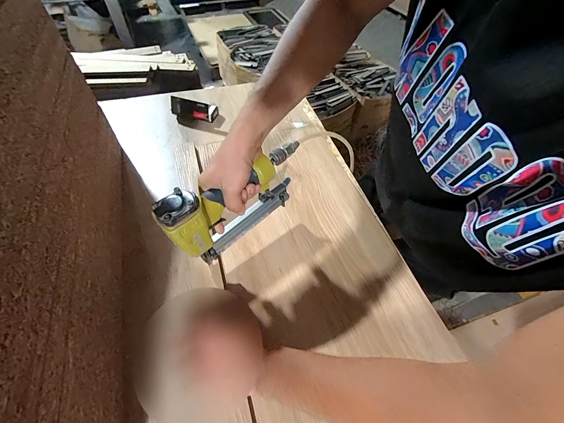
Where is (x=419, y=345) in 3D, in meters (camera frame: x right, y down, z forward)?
(0.224, 0.218, 0.438)

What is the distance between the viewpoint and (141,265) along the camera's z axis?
53.5 centimetres

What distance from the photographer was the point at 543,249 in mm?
198

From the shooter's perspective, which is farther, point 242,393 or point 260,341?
point 260,341

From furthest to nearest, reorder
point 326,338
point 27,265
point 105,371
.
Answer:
point 326,338
point 105,371
point 27,265

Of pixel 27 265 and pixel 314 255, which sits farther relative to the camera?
pixel 314 255

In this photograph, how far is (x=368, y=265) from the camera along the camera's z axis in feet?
1.742

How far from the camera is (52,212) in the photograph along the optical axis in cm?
34.6

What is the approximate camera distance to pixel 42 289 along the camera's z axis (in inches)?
11.63

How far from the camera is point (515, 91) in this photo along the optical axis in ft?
0.574

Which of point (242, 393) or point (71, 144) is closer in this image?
point (242, 393)

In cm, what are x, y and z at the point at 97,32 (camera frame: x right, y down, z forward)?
(-142.8, -138.8, 208.7)

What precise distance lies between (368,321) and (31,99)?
60.9 centimetres

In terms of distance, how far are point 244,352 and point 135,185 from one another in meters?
0.478

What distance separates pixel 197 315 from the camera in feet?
1.482

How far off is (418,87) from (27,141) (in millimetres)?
460

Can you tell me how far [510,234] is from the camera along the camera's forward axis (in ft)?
0.695

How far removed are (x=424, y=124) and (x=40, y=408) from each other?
456mm

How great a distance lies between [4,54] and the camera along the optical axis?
1.086 feet

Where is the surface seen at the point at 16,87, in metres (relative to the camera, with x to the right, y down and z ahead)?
(-0.335, -0.157, 0.340)

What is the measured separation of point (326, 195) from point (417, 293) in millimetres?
279

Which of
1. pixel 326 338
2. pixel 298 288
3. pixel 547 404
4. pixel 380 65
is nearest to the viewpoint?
pixel 547 404

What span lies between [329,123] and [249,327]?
133.0cm
